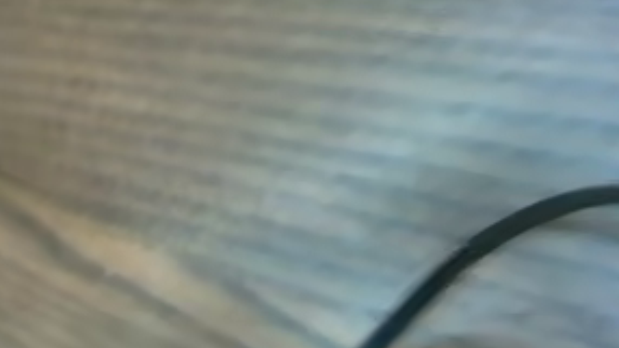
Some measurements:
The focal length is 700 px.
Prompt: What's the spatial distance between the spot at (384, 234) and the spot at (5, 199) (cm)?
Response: Approx. 10.9 cm.

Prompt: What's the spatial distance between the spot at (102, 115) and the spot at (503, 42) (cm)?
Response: Approx. 10.4 cm.

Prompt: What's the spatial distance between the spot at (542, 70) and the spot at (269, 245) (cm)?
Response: Approx. 7.4 cm.

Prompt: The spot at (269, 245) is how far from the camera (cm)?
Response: Approx. 17.8 cm.

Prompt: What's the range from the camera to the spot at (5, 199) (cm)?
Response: Approx. 19.5 cm.

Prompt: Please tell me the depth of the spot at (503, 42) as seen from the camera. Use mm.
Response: Approx. 173 mm.

